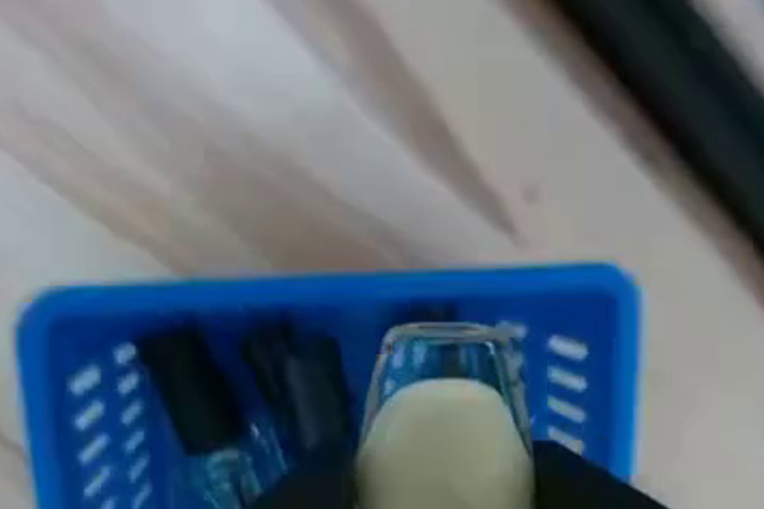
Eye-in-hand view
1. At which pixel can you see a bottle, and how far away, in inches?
(438, 464), 3.7 inches
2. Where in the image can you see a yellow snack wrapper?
Yellow snack wrapper not visible.
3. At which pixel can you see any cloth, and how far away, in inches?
No cloth in view.
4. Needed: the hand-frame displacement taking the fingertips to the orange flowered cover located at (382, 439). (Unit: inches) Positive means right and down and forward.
No orange flowered cover in this image.
